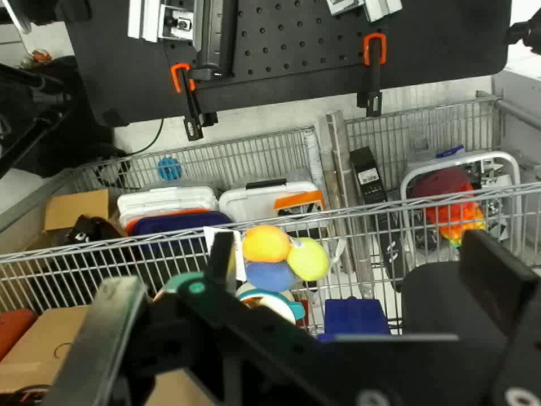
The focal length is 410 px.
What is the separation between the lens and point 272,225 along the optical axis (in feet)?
2.337

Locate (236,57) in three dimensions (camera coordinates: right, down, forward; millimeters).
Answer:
(-47, -201, 572)

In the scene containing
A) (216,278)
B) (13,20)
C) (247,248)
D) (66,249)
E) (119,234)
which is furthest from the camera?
(119,234)

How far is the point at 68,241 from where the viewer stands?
1173 millimetres

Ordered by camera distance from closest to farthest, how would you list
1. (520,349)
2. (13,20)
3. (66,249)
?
1. (520,349)
2. (13,20)
3. (66,249)

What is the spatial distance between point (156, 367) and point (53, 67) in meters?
1.235

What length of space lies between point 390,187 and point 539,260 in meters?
0.450

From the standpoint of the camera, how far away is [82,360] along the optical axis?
0.089 metres

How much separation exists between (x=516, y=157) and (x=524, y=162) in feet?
0.143

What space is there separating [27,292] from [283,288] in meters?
0.621

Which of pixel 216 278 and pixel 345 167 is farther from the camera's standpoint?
pixel 345 167

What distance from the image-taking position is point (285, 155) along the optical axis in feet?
4.477

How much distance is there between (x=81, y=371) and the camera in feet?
0.285

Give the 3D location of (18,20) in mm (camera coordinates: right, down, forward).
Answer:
(-322, -234, 534)

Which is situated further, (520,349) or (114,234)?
(114,234)

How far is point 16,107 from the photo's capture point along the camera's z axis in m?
1.033

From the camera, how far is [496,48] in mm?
538

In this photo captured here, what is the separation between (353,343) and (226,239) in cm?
6.6

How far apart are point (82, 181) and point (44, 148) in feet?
1.261

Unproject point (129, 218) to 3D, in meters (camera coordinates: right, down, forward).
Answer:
(-0.411, 0.045, 1.209)

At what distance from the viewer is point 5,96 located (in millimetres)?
1023

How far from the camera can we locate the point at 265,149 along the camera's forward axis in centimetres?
136.6

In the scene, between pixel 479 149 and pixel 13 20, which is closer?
pixel 13 20
